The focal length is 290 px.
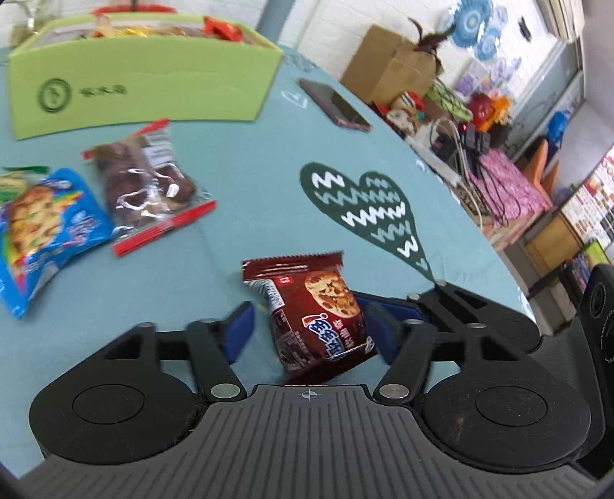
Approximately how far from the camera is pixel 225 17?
0.53 meters

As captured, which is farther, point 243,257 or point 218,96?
point 218,96

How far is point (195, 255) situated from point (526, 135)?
306.6cm

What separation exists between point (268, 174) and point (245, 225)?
7.2 centimetres

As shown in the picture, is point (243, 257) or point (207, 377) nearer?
point (207, 377)

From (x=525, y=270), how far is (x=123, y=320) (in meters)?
2.75

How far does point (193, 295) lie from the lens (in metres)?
0.16

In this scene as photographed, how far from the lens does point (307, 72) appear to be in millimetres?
555

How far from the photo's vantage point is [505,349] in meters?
0.07

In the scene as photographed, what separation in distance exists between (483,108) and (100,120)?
66.58 inches

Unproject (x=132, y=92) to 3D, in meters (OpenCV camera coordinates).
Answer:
(-0.168, -0.137, 0.201)

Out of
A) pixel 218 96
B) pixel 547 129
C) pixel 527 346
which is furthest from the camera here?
pixel 547 129

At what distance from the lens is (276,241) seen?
8.47 inches

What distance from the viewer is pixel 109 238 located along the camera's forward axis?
0.484ft

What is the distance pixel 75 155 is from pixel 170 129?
102 millimetres

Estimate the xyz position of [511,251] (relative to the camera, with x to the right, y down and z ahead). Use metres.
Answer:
(1.740, 0.098, 2.081)

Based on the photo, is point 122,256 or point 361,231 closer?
point 122,256

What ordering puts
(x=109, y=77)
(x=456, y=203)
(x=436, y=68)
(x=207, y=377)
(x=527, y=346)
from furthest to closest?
(x=436, y=68) → (x=456, y=203) → (x=109, y=77) → (x=527, y=346) → (x=207, y=377)

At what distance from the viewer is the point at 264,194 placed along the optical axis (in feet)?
0.80

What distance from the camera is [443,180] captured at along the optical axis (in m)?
0.69

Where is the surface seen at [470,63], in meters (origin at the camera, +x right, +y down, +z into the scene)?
(0.761, -0.859, 1.036)

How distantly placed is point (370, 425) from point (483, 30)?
1.51 meters

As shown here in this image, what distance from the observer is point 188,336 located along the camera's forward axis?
0.09 m
